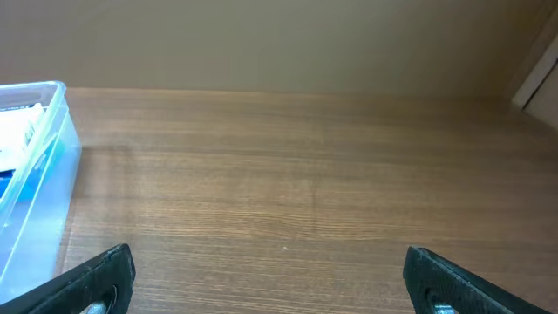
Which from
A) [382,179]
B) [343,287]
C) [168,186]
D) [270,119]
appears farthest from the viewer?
[270,119]

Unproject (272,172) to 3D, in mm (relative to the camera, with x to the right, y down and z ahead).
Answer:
(-6, 23, 394)

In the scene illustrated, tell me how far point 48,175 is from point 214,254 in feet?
0.607

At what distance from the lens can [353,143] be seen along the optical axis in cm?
46.2

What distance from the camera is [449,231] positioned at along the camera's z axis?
32.0 cm

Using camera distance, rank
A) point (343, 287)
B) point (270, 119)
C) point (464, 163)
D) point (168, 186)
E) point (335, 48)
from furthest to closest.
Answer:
point (335, 48) → point (270, 119) → point (464, 163) → point (168, 186) → point (343, 287)

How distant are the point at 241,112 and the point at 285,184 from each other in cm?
21.5

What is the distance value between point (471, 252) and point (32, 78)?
82.9 cm

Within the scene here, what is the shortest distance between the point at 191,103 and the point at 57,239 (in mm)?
332

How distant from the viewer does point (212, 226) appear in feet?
1.033

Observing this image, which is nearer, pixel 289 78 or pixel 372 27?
pixel 372 27

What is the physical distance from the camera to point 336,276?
0.271 m

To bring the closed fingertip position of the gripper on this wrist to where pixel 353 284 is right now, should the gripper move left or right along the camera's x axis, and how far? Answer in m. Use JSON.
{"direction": "right", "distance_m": 0.073}

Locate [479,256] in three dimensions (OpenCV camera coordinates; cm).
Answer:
(21.3, 10.6, 29.5)

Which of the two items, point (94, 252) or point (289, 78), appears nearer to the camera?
point (94, 252)

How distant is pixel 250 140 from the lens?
1.494 feet

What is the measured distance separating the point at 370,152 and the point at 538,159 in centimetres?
27.0

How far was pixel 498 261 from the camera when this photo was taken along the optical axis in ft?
0.955

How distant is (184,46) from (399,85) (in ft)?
1.478

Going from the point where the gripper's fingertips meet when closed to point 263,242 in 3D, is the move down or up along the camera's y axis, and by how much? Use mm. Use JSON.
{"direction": "down", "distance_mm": 57}

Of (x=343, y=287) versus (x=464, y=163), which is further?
(x=464, y=163)

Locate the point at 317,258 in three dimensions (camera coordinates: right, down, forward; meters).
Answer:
(0.042, 0.104, 0.287)

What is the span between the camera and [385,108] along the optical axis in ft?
1.864

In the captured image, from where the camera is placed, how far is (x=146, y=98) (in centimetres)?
57.0

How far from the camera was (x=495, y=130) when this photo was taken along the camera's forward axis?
517 mm

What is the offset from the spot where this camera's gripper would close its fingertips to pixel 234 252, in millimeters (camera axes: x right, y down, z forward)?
(-43, 64, 194)

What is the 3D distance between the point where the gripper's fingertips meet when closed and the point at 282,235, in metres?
0.220
